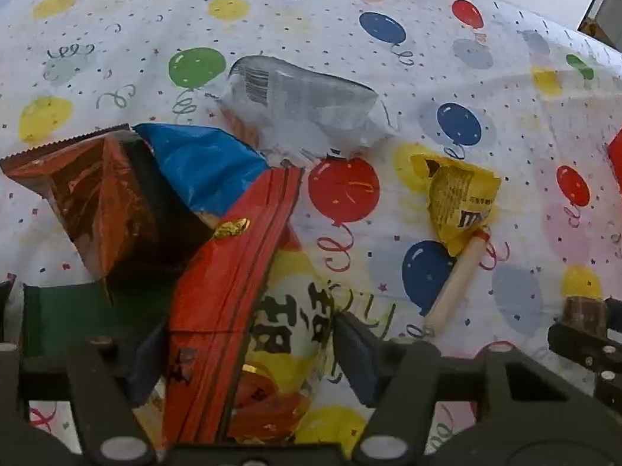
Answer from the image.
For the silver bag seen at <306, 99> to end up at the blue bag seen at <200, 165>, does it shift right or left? Left
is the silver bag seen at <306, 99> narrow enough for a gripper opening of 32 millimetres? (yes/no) No
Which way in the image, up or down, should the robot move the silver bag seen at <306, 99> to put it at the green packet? Down
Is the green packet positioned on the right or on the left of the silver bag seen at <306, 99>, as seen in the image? Left
